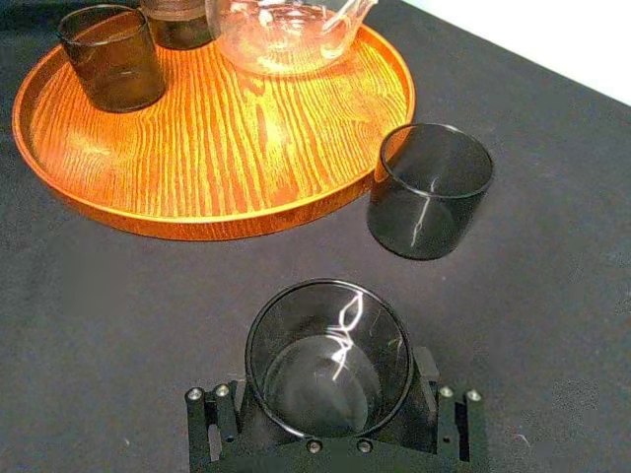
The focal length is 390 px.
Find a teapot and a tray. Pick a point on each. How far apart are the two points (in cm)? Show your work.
Teapot: pixel (268, 36), depth ≈ 32.8 cm
Tray: pixel (240, 155), depth ≈ 29.8 cm
Offset across the image ≈ 10.9 cm
Depth offset = 32.8 − 29.8 = 3.0 cm
Distance = √(offset across the image² + depth offset²) = √(10.9² + 3.0²) = 11.3 cm
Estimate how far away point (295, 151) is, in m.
0.301
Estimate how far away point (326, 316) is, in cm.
18.6
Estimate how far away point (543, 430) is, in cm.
18.7
